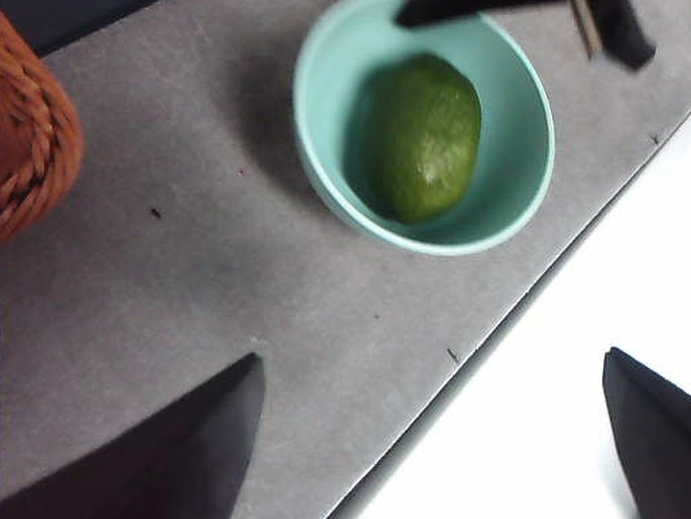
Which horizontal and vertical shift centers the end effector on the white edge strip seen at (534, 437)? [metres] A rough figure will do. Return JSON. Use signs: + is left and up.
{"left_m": -0.05, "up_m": -0.15}

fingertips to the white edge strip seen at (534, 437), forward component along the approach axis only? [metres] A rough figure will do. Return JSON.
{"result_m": 0.16}

